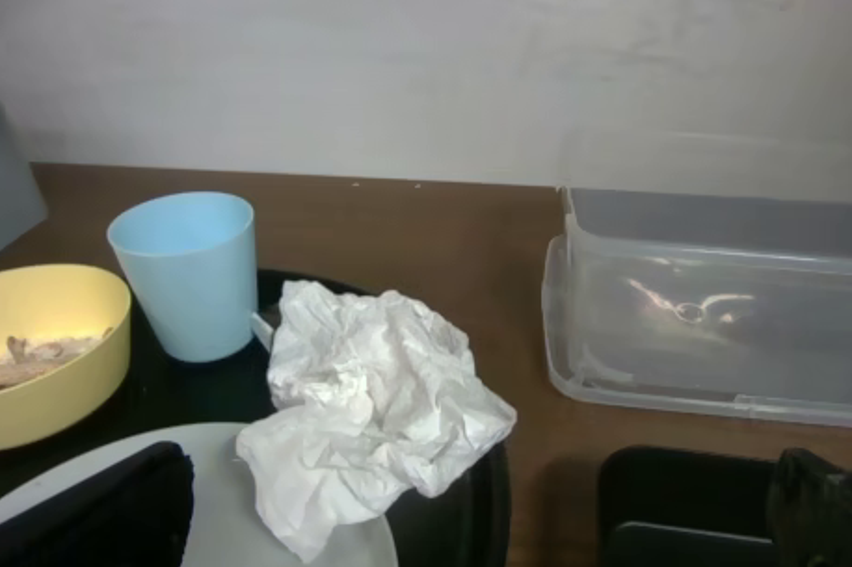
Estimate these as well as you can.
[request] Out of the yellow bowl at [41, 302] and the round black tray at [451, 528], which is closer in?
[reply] Of the yellow bowl at [41, 302] and the round black tray at [451, 528], the shallower in depth is the round black tray.
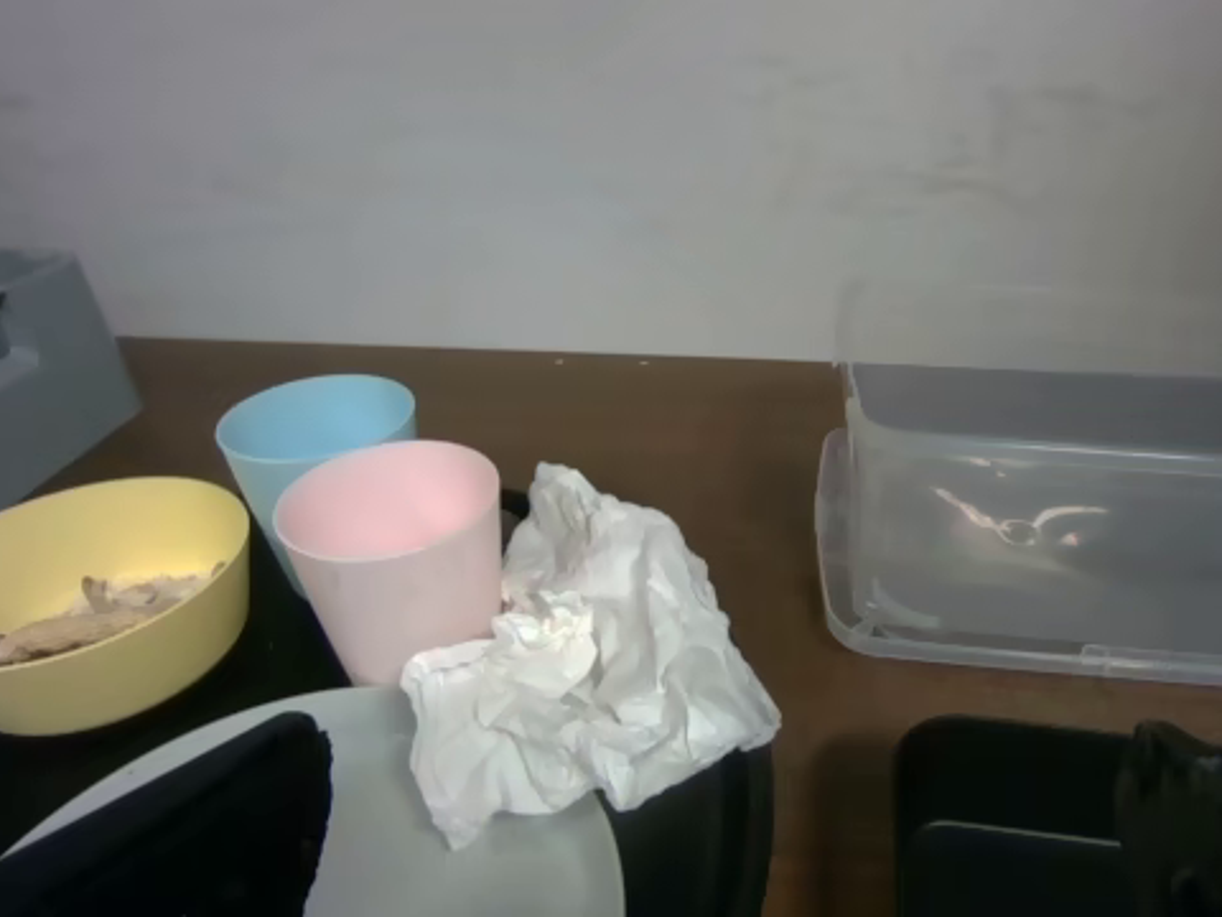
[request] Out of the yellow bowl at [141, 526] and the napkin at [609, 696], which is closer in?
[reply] Of the yellow bowl at [141, 526] and the napkin at [609, 696], the shallower in depth is the napkin.
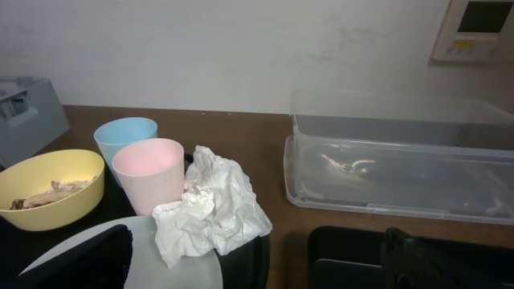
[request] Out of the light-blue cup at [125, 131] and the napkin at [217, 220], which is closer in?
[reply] Of the light-blue cup at [125, 131] and the napkin at [217, 220], the shallower in depth is the napkin.
